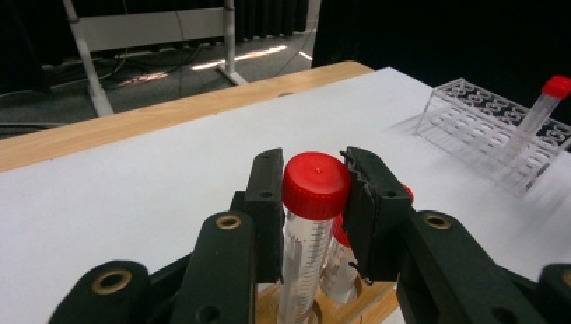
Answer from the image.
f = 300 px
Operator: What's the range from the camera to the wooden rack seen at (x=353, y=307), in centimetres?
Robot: 15.3 centimetres
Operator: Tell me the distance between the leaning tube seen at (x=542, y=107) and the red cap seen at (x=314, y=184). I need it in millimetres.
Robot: 357 millimetres
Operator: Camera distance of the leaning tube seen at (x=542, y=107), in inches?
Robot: 12.6 inches
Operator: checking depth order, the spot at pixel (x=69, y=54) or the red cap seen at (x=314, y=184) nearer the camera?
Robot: the red cap seen at (x=314, y=184)
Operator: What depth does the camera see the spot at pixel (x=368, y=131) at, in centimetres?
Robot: 44.0 centimetres
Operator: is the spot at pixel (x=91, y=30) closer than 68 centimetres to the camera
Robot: nope
